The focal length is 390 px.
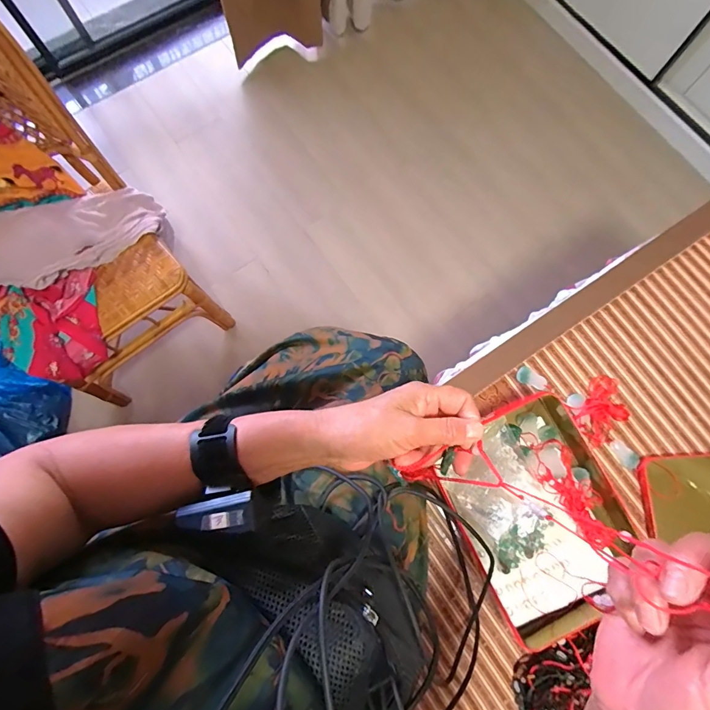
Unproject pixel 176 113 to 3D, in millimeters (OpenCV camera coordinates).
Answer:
(-508, -685, 1124)

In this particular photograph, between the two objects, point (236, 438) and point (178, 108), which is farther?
point (178, 108)

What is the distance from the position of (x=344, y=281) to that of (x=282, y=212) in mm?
286

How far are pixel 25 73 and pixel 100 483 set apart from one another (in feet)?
2.099

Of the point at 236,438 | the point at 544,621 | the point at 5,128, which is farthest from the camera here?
the point at 5,128

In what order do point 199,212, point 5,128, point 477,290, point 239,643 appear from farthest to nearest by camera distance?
point 199,212 > point 477,290 > point 5,128 > point 239,643

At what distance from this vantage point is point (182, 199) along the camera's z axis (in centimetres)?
114.0

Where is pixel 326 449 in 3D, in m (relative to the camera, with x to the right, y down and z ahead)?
(-0.022, 0.072, 0.300)

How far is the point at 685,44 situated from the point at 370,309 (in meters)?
1.106

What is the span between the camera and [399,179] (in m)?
1.111

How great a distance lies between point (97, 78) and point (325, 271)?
3.139 ft

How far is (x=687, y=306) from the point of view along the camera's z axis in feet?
1.860

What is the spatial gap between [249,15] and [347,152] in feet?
1.461

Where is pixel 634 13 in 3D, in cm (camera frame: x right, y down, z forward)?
(77.0, -93.9, 111.1)

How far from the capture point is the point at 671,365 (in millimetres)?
545

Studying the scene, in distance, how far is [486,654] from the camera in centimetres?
46.6

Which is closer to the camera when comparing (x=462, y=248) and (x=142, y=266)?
(x=142, y=266)

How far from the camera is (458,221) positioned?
1.088 meters

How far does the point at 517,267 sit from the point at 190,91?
3.448ft

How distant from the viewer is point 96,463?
29.9 cm

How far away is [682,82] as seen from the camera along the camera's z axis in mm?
1142

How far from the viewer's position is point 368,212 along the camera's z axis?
42.96 inches

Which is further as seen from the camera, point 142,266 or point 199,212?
point 199,212
